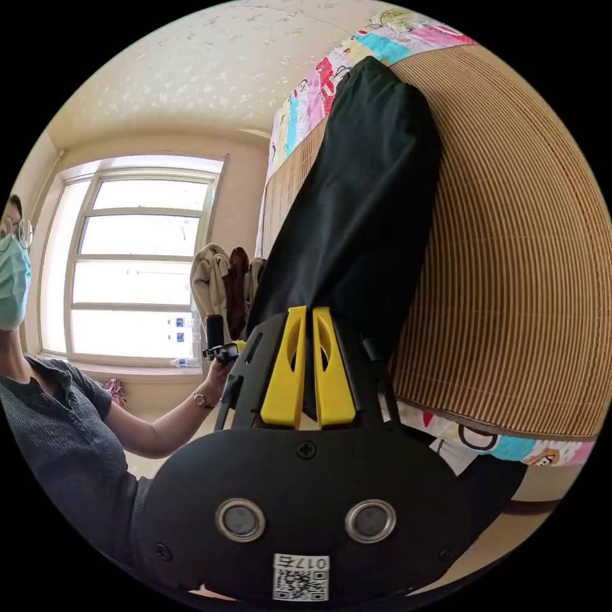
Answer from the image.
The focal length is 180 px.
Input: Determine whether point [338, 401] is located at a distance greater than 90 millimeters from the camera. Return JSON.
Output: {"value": false}
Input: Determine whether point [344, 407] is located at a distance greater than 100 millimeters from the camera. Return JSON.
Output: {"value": false}
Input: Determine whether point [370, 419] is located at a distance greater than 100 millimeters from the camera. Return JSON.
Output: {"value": false}
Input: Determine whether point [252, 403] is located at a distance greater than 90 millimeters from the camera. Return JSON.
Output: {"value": false}
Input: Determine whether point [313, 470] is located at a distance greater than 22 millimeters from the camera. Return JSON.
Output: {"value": true}
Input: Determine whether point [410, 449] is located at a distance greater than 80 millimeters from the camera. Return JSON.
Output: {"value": false}
